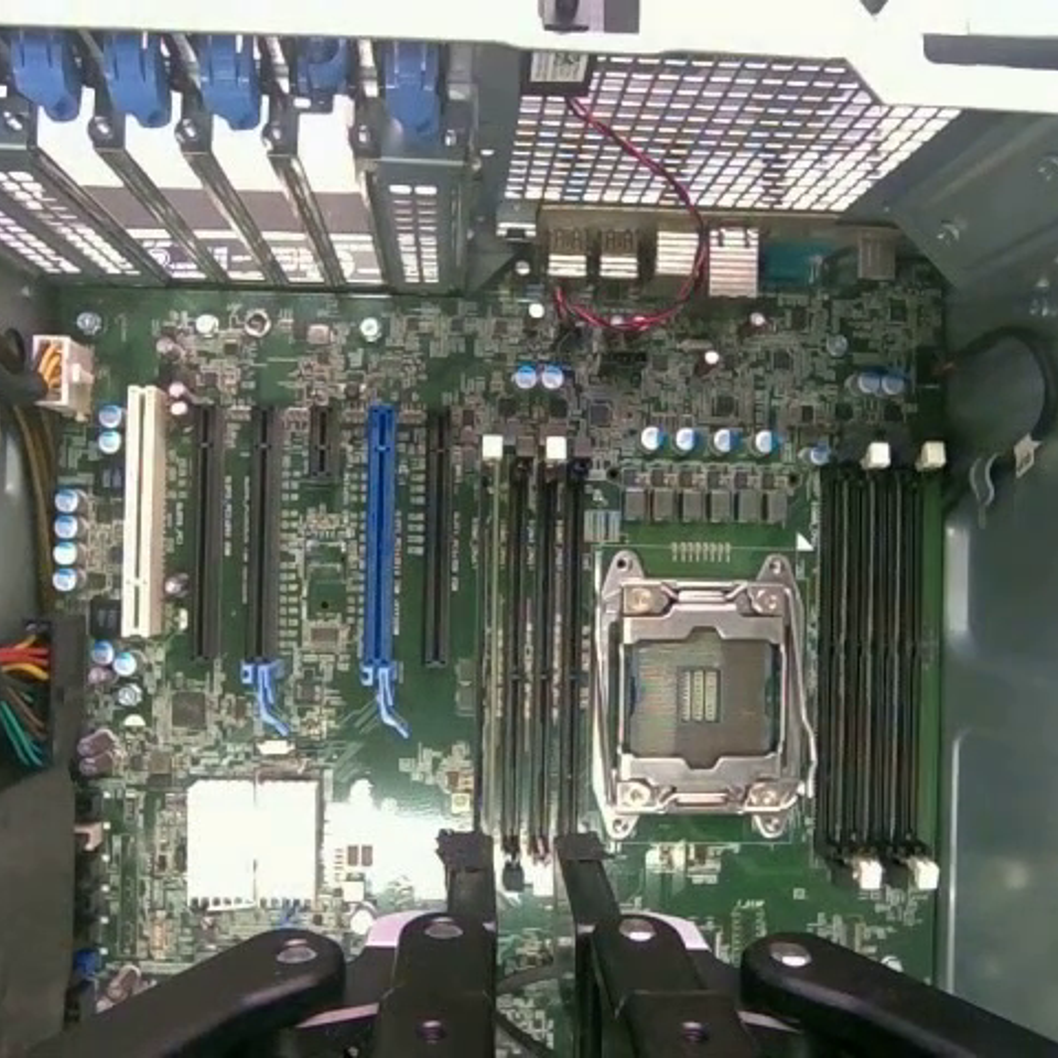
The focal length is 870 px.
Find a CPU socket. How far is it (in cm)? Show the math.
Location: (699, 660)
Edge pixels: (704, 580), (704, 812)
Size in pixels = 812 − 580 = 232 px
Physical size ≈ 8.3 cm
Distance from the camera = focal length × physical size / size in pixels = 870 × 8.3 / 232 = 31.1 cm
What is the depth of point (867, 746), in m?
0.317
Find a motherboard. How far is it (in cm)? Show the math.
Location: (470, 563)
Edge pixels: (93, 646), (937, 620)
Size in pixels = √((937 − 93)² + (646 − 620)²) = 844 px
Physical size ≈ 30.5 cm
Distance from the camera = focal length × physical size / size in pixels = 870 × 30.5 / 844 = 31.4 cm
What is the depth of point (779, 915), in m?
0.316
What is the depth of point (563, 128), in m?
0.231
